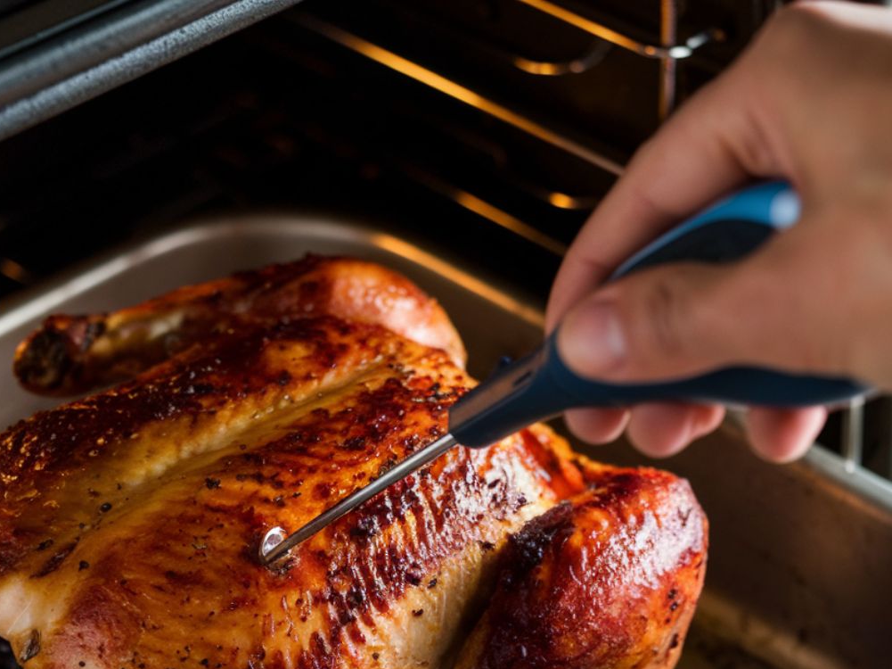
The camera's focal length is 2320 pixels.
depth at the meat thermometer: 0.716 m.
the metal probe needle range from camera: 0.817 m.
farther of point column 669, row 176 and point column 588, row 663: Point column 588, row 663.
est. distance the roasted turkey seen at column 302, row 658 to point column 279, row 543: 0.041 m.
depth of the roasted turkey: 0.806 m.
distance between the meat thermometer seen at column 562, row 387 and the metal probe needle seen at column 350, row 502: 0.125 m.
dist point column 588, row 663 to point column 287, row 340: 0.181 m.
